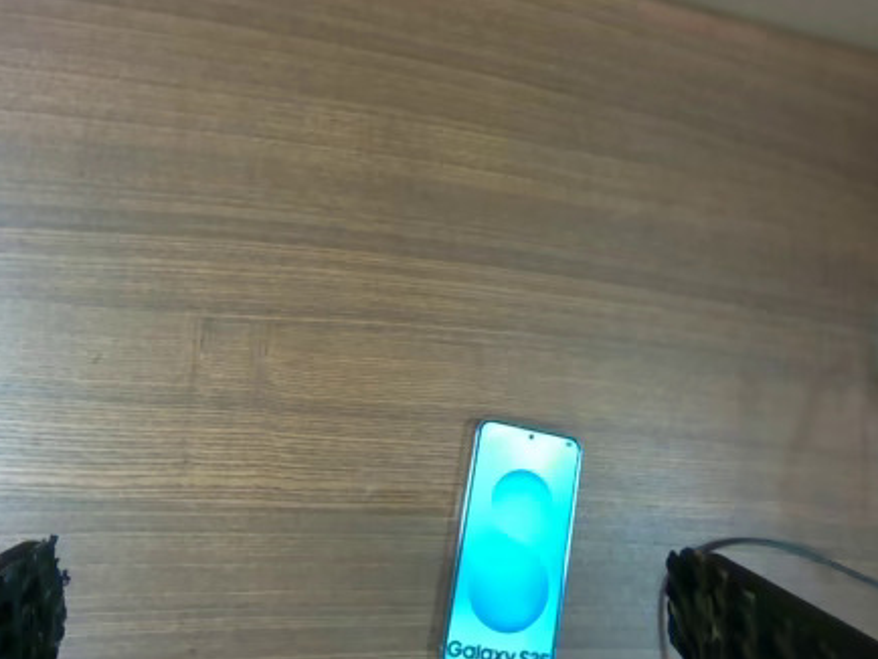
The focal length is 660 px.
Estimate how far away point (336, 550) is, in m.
0.372
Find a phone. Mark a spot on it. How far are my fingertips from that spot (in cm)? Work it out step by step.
Where the fingertips would meet: at (373, 581), depth ≈ 9.5 cm
Phone: at (524, 472), depth ≈ 40.0 cm
Ahead = object depth − fingertip depth = 40.0 − 9.5 = 30.5 cm
Right of the fingertips ≈ 9.0 cm
Down from the fingertips ≈ 4.1 cm
Straight-line distance = √(ahead² + right² + down²) = √(30.5² + 9.0² + 4.1²) = 32.1 cm
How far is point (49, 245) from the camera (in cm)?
36.0
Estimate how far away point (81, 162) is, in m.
0.372
